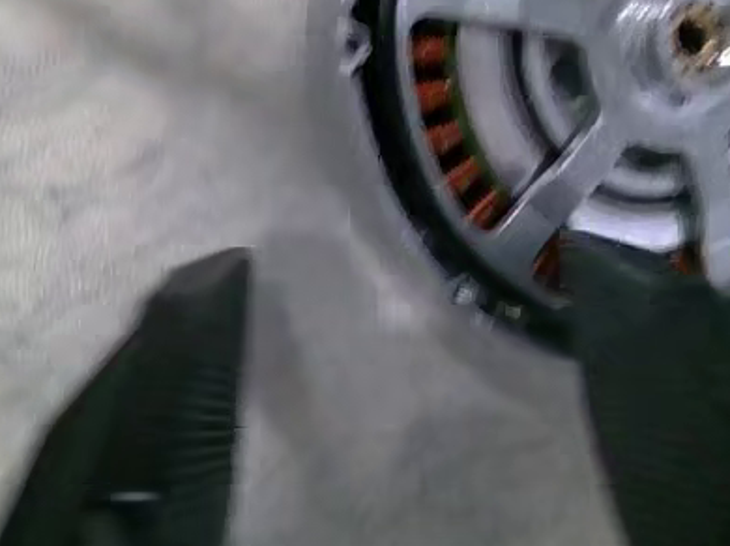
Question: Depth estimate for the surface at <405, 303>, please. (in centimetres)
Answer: 14 centimetres.

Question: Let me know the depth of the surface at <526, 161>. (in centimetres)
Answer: 13 centimetres.

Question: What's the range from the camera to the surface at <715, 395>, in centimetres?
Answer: 7 centimetres.

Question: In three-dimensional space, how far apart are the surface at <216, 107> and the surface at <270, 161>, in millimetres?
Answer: 13 millimetres.

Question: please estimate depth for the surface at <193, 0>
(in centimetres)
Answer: 12 centimetres.

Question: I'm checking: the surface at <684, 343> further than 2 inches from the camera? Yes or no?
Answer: Yes.

